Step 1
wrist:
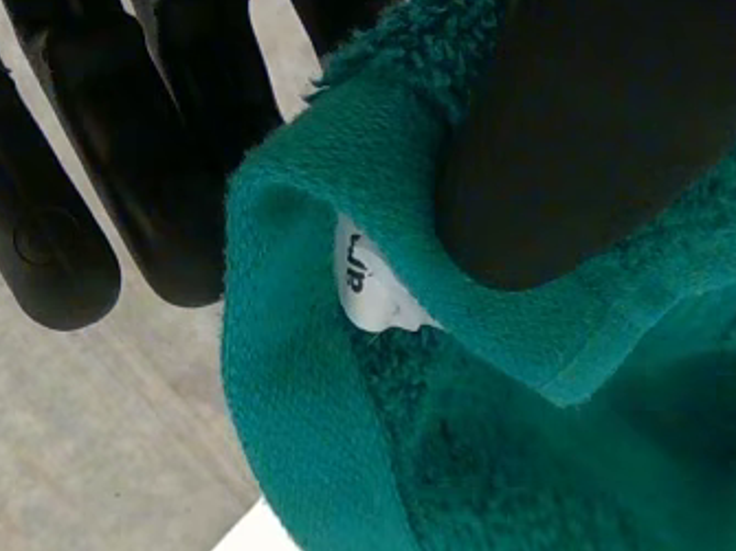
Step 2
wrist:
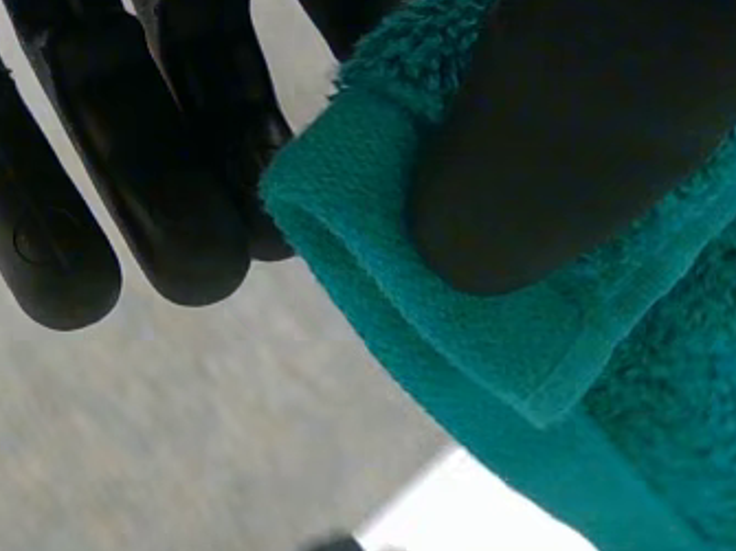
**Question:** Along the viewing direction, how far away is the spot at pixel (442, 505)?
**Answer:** I'd estimate 67.3 cm.

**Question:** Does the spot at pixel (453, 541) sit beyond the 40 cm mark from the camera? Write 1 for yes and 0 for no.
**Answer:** 1

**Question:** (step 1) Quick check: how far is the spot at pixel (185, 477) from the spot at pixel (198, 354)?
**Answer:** Close to 10.2 cm.

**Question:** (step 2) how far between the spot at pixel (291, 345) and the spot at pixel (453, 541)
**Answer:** It's about 20.9 cm.

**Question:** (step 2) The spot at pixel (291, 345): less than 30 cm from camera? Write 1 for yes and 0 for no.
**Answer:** 0

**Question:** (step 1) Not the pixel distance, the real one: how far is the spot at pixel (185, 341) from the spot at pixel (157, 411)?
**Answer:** I get 6.2 cm.

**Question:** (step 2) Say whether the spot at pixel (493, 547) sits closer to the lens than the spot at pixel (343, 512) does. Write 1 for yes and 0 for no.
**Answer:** 1

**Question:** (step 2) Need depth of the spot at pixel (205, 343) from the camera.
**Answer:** Maybe 69.4 cm.

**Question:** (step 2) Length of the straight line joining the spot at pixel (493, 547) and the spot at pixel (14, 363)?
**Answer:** Roughly 38.1 cm.

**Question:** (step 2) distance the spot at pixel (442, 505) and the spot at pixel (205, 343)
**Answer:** Around 22.9 cm.

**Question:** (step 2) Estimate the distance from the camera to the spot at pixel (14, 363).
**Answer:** Maybe 64.5 cm.

